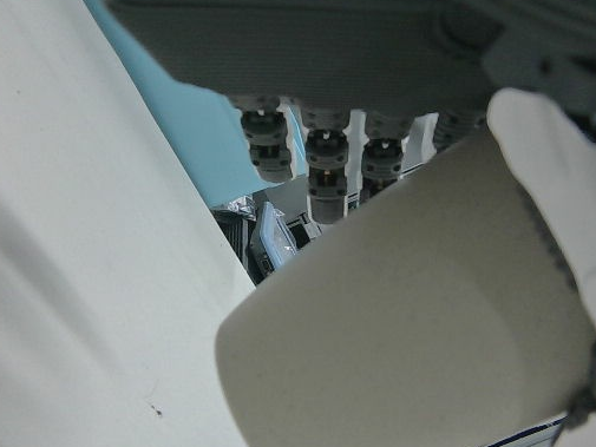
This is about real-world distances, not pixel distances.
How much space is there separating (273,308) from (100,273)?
0.236m

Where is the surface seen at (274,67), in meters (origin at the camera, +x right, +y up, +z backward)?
(-0.004, 0.025, -0.088)

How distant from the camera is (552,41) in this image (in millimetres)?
62

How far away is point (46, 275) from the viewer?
0.928 ft

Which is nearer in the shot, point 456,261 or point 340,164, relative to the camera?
point 456,261

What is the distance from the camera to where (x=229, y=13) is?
80mm

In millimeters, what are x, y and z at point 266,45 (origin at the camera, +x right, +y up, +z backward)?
(-5, 27, -84)

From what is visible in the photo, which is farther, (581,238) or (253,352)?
(253,352)

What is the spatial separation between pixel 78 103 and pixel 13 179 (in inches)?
5.24

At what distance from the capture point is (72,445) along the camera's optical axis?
0.246 m

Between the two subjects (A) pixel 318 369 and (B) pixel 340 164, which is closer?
(A) pixel 318 369

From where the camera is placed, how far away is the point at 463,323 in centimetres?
10.3

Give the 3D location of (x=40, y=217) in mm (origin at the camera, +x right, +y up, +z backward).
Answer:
(-138, 3, -300)

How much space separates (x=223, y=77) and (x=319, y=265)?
0.048m

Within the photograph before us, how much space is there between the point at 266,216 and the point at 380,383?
767 mm

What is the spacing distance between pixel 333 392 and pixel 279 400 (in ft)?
0.045

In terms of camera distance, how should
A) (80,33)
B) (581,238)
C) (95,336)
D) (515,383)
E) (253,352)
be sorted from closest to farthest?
(581,238)
(515,383)
(253,352)
(95,336)
(80,33)

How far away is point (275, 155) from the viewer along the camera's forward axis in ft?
0.643

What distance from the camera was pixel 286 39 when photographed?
0.269 ft

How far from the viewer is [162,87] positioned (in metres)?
0.554

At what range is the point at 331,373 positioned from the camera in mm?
115

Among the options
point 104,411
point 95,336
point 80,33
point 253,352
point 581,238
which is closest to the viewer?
point 581,238
